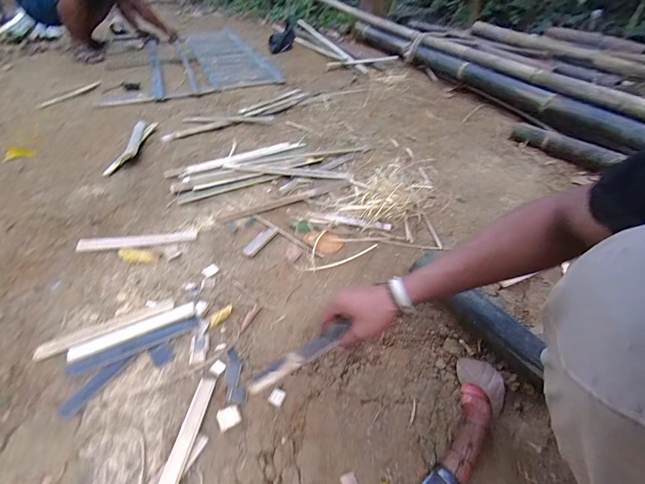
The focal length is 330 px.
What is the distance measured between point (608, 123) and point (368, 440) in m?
1.193

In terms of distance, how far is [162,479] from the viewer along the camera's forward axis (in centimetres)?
42.9

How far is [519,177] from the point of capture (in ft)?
3.337

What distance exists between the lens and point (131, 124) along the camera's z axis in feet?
4.700

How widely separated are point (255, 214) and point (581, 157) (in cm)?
106.1

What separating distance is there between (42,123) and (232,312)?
1.449 meters

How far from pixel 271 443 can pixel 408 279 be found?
30.5 cm

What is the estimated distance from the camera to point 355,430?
0.487 meters

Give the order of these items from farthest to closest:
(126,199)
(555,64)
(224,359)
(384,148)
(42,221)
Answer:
(555,64), (384,148), (126,199), (42,221), (224,359)

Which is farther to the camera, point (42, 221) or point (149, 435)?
point (42, 221)

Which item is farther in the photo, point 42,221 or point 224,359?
point 42,221

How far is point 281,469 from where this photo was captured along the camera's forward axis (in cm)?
44.8

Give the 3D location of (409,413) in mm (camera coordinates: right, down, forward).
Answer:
(131, 260, 499)

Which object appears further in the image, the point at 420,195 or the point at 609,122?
the point at 609,122

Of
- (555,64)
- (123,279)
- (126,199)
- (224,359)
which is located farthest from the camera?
(555,64)

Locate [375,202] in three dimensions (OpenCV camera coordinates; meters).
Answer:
(0.131, -0.099, 0.822)

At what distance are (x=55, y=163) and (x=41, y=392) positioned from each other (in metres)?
0.901

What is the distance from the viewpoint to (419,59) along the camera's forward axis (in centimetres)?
183.2

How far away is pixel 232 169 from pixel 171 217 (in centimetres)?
24.4

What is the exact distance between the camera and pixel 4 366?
1.842ft

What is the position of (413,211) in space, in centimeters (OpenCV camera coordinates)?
(23.3, -7.8, 84.4)

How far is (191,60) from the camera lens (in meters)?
2.140

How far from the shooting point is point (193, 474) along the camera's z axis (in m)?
0.442
